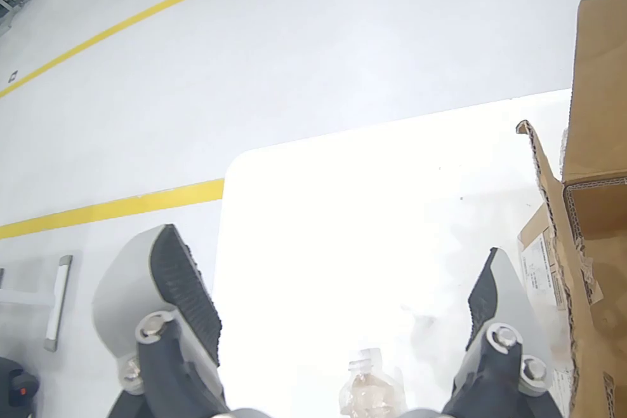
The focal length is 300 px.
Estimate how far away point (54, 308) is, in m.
1.464
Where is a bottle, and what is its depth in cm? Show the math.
Position in the image: (371, 397)
Edge pixels: (340, 409), (389, 376)
Size in the image = sqrt((389 - 340)**2 + (409 - 376)**2) = 59 px
Physical size ~ 7.8 cm
Depth = focal length * physical size / size in the image = 300 * 7.8 / 59 = 39.7 cm
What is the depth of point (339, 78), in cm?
130.8
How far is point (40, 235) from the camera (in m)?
1.676
